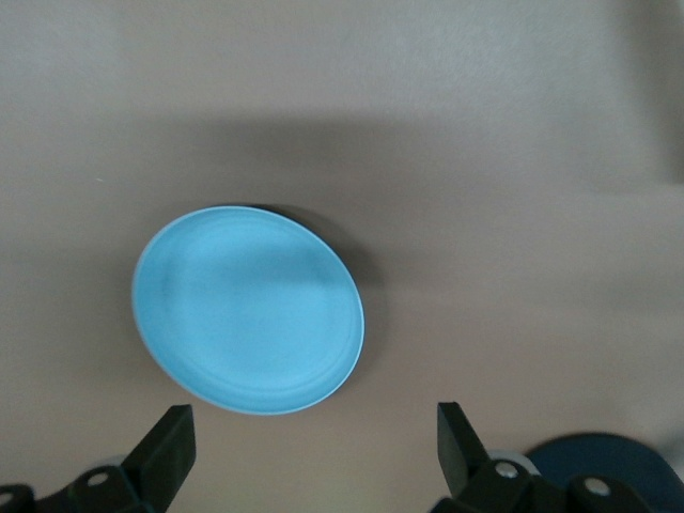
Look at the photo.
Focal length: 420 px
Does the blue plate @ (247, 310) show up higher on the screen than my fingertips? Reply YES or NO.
YES.

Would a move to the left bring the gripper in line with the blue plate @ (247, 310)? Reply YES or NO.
YES.

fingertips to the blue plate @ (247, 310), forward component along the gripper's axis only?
21.0 cm.

